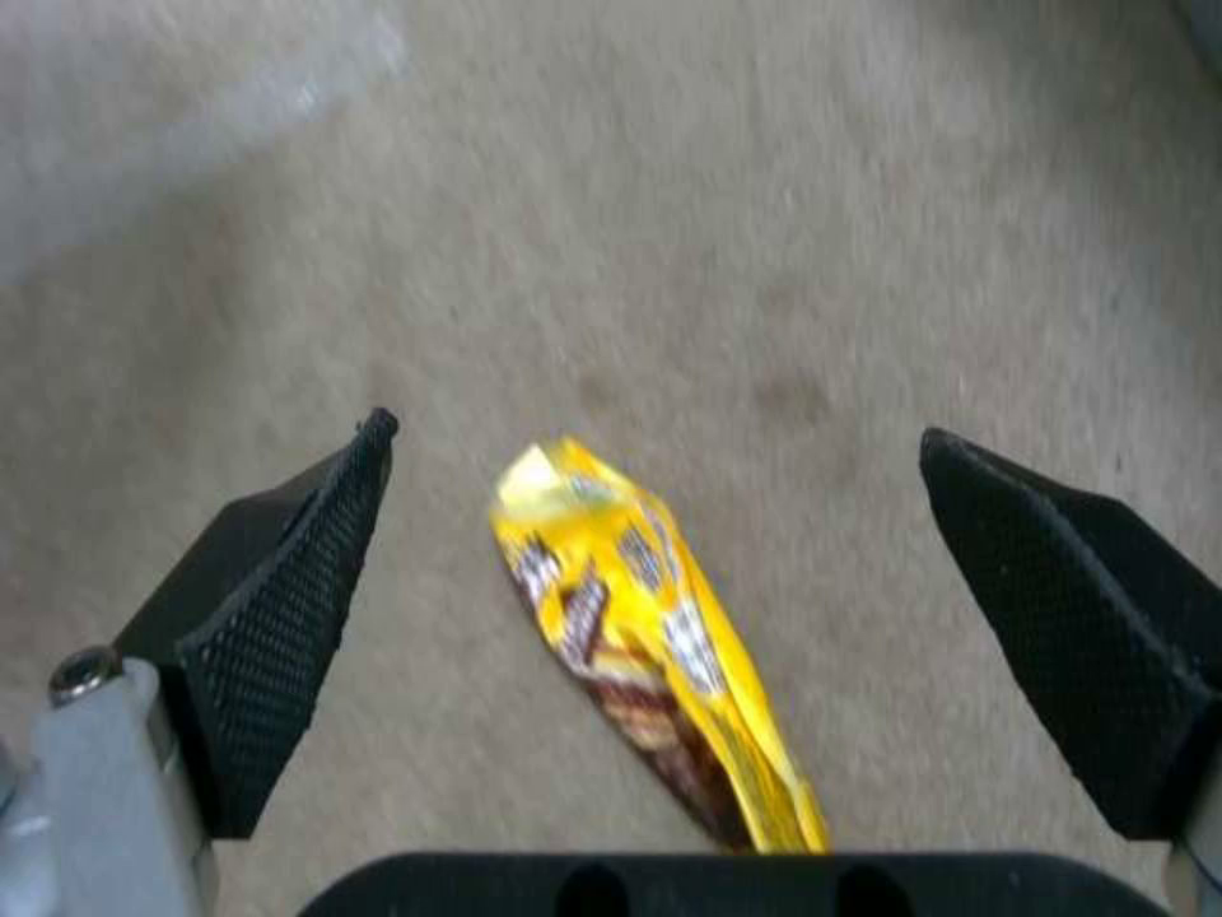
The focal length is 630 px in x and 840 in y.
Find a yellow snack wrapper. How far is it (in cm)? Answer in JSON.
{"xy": [609, 577], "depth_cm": 27.5}
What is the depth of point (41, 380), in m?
0.32
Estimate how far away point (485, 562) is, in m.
0.29
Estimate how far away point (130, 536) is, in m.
0.29
